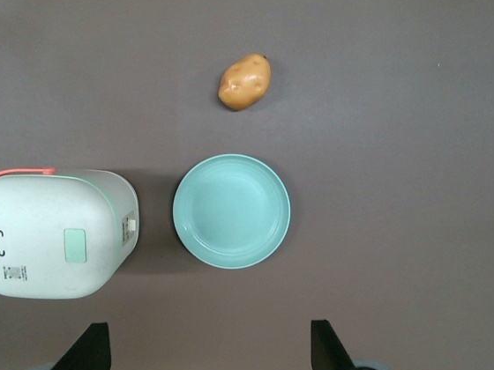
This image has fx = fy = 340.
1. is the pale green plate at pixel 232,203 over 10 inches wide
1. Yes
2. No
2. No
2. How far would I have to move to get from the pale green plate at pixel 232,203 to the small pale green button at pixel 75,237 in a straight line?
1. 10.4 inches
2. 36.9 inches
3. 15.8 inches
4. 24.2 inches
1. 10.4 inches
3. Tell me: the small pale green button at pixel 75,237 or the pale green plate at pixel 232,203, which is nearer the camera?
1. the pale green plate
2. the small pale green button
2. the small pale green button
